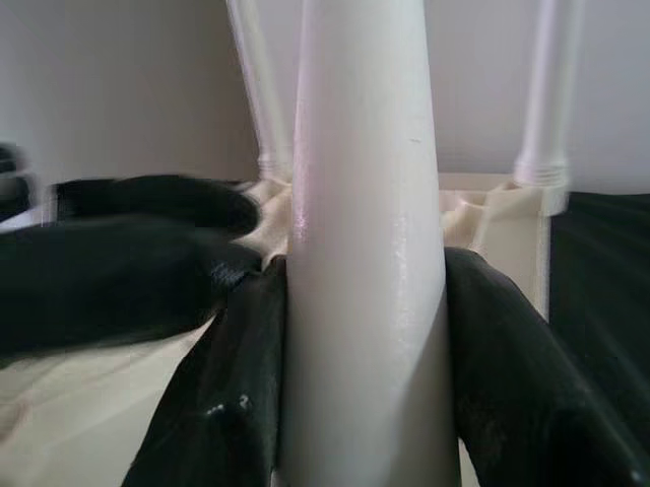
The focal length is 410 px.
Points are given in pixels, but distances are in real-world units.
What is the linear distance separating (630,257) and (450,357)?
39.9 cm

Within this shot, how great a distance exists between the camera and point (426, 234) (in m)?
0.07

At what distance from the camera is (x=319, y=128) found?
80 mm

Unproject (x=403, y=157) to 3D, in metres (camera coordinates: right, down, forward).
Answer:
(0.015, -0.015, 0.077)

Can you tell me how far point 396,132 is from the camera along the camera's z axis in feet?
0.26

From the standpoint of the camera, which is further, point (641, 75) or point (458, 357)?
point (641, 75)

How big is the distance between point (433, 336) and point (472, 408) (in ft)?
0.04

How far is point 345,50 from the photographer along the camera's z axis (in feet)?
0.27

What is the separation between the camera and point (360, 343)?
2.68 inches

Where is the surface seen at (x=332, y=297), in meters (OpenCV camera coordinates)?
(0.002, 0.011, 0.071)

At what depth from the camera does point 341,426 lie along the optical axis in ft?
0.21

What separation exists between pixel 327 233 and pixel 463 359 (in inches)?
1.24

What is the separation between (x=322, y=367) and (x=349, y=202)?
0.03 m

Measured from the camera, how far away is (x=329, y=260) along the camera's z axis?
7.4 cm

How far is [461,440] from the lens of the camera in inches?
2.73

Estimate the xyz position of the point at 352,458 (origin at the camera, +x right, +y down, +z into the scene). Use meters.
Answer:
(0.005, 0.035, 0.064)

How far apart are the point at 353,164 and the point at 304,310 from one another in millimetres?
28

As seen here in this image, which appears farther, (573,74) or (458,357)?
(573,74)

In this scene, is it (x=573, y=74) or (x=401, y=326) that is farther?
(x=573, y=74)

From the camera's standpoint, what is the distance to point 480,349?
0.208 ft

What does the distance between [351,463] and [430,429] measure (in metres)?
0.01
